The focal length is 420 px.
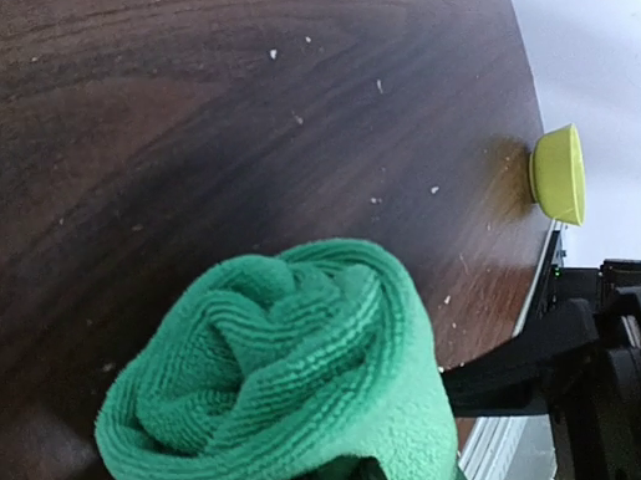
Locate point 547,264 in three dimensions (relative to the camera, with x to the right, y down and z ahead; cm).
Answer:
(26.9, 2.7, 44.8)

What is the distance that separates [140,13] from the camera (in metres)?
0.098

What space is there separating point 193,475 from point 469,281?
9.22 inches

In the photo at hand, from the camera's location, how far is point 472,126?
0.911 ft

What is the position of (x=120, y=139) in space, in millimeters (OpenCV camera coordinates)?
(-51, -26, 96)

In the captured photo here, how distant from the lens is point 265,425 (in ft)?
0.221

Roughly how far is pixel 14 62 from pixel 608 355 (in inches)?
7.50

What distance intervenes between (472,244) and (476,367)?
0.147 meters

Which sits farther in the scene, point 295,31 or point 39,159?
point 295,31

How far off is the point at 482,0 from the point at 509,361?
34.3 centimetres

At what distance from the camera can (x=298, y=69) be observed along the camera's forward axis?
0.477 ft

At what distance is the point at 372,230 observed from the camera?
0.178 m

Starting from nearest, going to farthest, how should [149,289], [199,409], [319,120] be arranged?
[199,409] < [149,289] < [319,120]

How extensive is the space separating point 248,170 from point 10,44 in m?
0.079

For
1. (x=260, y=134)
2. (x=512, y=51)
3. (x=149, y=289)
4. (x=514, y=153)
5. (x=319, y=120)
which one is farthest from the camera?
(x=512, y=51)

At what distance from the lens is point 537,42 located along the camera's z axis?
0.476m

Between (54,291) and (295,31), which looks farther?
(295,31)

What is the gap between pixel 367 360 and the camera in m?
0.071

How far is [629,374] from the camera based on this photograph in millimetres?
106

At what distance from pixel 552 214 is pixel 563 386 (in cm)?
30.9

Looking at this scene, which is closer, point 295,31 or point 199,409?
point 199,409

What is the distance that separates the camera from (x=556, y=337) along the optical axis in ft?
0.416

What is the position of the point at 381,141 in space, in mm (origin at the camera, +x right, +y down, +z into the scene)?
(28, -45, 185)
